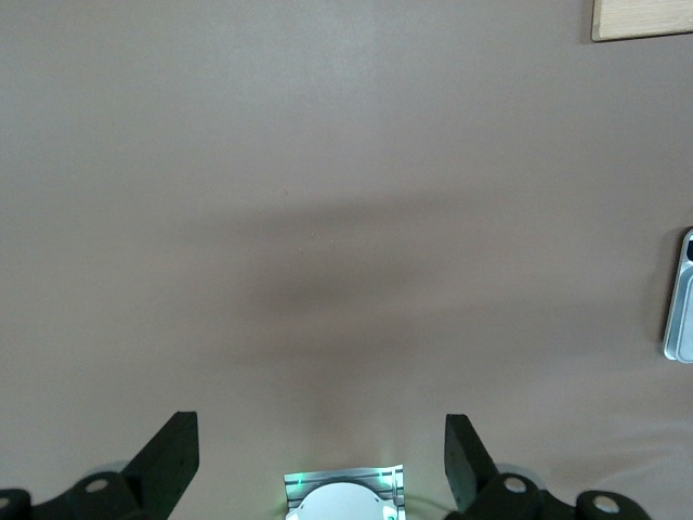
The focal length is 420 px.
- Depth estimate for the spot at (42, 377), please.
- 60.2 centimeters.
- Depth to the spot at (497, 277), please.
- 57.8 centimeters.
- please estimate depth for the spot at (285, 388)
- 62.5 centimeters.
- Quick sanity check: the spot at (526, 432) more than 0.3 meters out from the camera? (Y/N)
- Y.
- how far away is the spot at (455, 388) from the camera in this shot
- 63.7 centimeters.
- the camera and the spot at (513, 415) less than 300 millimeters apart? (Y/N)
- N.
